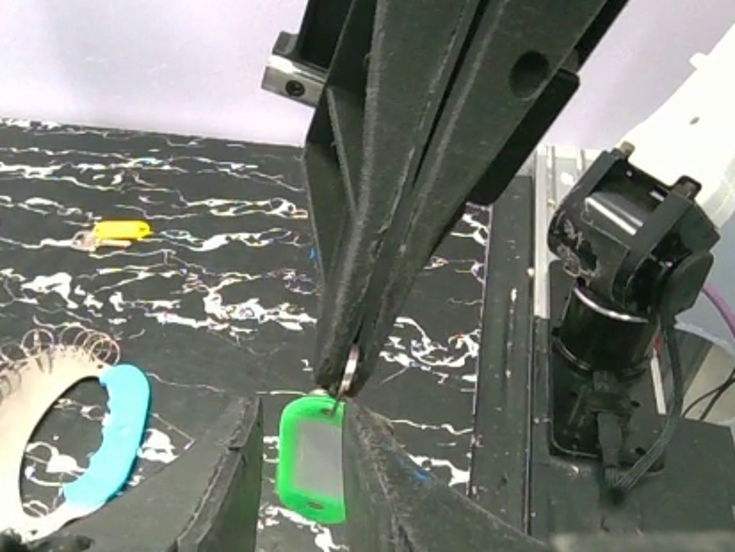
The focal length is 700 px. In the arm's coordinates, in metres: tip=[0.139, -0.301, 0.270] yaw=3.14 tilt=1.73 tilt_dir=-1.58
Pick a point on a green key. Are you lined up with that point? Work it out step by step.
Green key: at (310, 458)
Going straight down, the gripper lands at: (301, 453)
Gap right in the image ≈ 0.002 m
Gap up in the image ≈ 0.000 m
Image right, in the arm's axes = (cos(yaw), sin(yaw)) = (cos(3.14), sin(3.14)) = (-1.000, 0.002)
Image up, in the arm's axes = (-sin(yaw), cos(yaw)) = (-0.002, -1.000)
Move = gap right * image right + gap up * image up = 0.002 * (-1.000, 0.002) + 0.000 * (-0.002, -1.000) = (-0.002, 0.000) m
Goal = tip + move = (0.139, -0.301) + (-0.002, 0.000) = (0.137, -0.301) m
Length of the move = sqrt((-0.002)^2 + 0.000^2) = 0.002 m
Lined up (within 0.02 m)? 0.002 < 0.02, so yes
